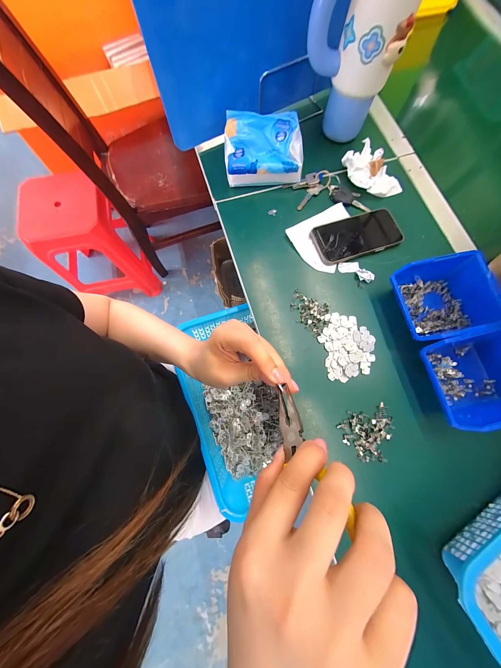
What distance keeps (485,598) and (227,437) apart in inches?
15.46

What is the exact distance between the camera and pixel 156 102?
78.4 cm

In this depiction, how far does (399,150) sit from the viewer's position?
49.3 centimetres

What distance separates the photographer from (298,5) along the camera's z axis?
46.4cm

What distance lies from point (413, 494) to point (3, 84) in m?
1.013

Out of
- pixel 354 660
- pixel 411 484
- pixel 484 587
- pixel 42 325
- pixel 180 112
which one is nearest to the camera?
pixel 354 660

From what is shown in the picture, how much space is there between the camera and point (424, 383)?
14.04 inches

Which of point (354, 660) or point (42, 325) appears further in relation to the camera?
point (42, 325)

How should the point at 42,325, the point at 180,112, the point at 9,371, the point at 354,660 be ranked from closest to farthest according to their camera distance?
the point at 354,660 → the point at 9,371 → the point at 42,325 → the point at 180,112

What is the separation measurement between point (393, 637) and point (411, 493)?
360 mm

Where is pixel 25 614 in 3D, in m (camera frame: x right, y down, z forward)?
(-0.120, 0.149, 0.119)

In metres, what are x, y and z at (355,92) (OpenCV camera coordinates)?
(0.184, -0.424, 0.392)

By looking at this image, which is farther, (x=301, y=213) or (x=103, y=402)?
(x=301, y=213)

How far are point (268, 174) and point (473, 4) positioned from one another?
2.626 ft

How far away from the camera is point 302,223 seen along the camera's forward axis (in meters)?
0.415

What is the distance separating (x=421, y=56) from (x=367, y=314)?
0.946m

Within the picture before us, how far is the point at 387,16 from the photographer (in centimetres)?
30.9

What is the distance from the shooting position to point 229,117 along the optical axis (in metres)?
0.387

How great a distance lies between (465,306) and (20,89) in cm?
89.3

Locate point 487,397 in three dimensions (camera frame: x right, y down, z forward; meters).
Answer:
(0.374, 0.100, 0.351)

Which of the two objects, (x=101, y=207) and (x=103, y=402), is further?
(x=101, y=207)

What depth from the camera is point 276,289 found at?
391mm

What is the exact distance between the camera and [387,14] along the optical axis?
308 millimetres
